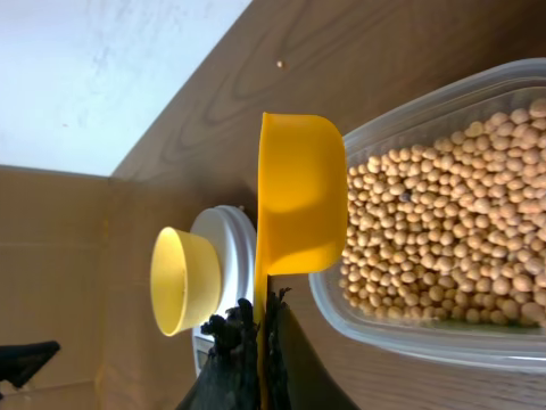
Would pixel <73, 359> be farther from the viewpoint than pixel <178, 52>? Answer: Yes
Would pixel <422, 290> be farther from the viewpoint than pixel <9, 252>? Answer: No
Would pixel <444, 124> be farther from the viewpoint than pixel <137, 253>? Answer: No
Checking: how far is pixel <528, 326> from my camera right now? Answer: About 160 mm.
